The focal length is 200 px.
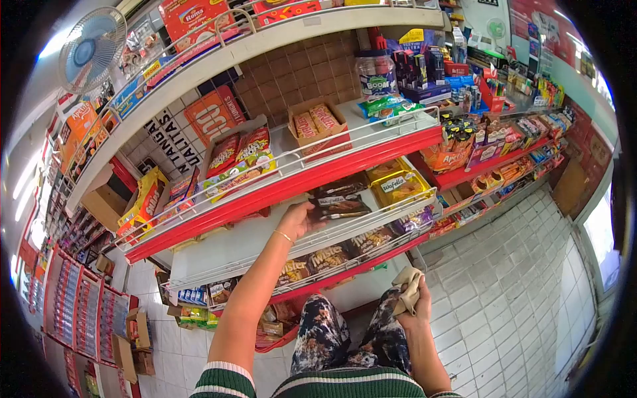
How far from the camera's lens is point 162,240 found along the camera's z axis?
1.268 feet

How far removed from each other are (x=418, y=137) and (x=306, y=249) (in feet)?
1.182

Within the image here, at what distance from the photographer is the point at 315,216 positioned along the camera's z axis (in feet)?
1.540

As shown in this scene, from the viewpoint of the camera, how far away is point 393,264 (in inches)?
37.92

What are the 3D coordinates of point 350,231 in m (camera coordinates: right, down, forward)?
(0.082, 0.068, 0.485)

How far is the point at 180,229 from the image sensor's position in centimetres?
37.6

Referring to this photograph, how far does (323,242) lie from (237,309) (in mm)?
263

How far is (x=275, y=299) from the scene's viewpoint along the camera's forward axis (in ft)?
2.086

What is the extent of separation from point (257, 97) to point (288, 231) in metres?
0.361

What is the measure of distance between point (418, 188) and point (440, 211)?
3.94 inches

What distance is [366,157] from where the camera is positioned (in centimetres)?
36.6

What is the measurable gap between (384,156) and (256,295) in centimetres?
34.8

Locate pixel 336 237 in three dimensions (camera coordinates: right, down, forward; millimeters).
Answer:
(47, 82, 486)

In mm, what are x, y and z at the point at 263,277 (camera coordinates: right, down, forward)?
(-96, 134, 343)

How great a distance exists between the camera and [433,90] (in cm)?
51.3

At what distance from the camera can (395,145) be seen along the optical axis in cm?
36.0

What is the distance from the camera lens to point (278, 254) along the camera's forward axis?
0.379 metres
